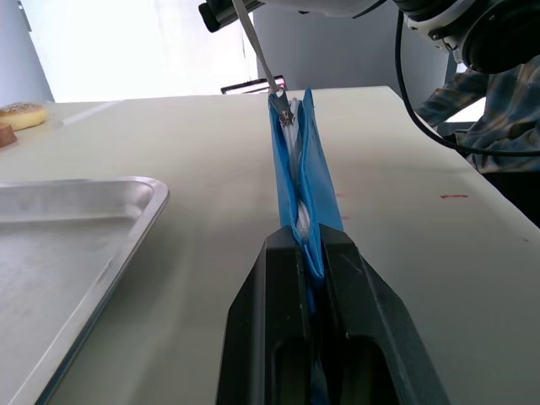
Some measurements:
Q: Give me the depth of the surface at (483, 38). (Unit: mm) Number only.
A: 234
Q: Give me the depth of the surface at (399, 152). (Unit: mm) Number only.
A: 358
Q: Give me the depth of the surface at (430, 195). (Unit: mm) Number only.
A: 275
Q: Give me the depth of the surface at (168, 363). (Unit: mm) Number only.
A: 157
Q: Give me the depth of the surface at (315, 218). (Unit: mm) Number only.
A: 87
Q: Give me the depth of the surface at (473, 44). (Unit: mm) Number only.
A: 239
